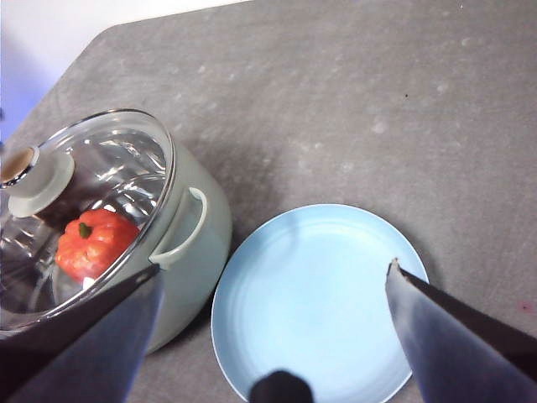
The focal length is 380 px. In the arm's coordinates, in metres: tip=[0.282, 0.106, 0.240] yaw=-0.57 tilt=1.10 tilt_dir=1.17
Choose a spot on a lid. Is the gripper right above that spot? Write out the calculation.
Lid: at (111, 161)
Where the gripper would land: below the image
Gap right in the image ≈ -0.232 m
Gap up in the image ≈ 0.241 m
Image right, in the arm's axes = (cos(yaw), sin(yaw)) = (cos(-0.57), sin(-0.57)) = (0.842, -0.540)
Image up, in the arm's axes = (-sin(yaw), cos(yaw)) = (0.540, 0.842)
Move = gap right × image right + gap up × image up = -0.232 × (0.842, -0.540) + 0.241 × (0.540, 0.842) = (-0.065, 0.328) m
Target = tip + move = (0.282, 0.106) + (-0.065, 0.328) = (0.217, 0.434) m
Length of the move = √((-0.065)² + 0.328²) = 0.334 m
Lined up (within 0.02 m)? 0.334 ≥ 0.02, so no
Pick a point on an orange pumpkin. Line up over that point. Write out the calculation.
Orange pumpkin: at (96, 238)
Where the gripper would land: below the image
Gap right in the image ≈ -0.219 m
Gap up in the image ≈ 0.138 m
Image right, in the arm's axes = (cos(yaw), sin(yaw)) = (cos(-0.57), sin(-0.57)) = (0.842, -0.540)
Image up, in the arm's axes = (-sin(yaw), cos(yaw)) = (0.540, 0.842)
Move = gap right × image right + gap up × image up = -0.219 × (0.842, -0.540) + 0.138 × (0.540, 0.842) = (-0.110, 0.234) m
Target = tip + move = (0.282, 0.106) + (-0.110, 0.234) = (0.172, 0.340) m
Length of the move = √((-0.110)² + 0.234²) = 0.259 m
Lined up already (within 0.02 m)? 0.259 ≥ 0.02, so no
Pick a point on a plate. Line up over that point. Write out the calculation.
Plate: at (300, 308)
Where the gripper would land: below the image
Gap right in the image ≈ -0.046 m
Gap up in the image ≈ 0.088 m
Image right, in the arm's axes = (cos(yaw), sin(yaw)) = (cos(-0.57), sin(-0.57)) = (0.842, -0.540)
Image up, in the arm's axes = (-sin(yaw), cos(yaw)) = (0.540, 0.842)
Move = gap right × image right + gap up × image up = -0.046 × (0.842, -0.540) + 0.088 × (0.540, 0.842) = (0.009, 0.099) m
Target = tip + move = (0.282, 0.106) + (0.009, 0.099) = (0.291, 0.205) m
Length of the move = √(0.009² + 0.099²) = 0.099 m
Lined up already (within 0.02 m)? 0.099 ≥ 0.02, so no
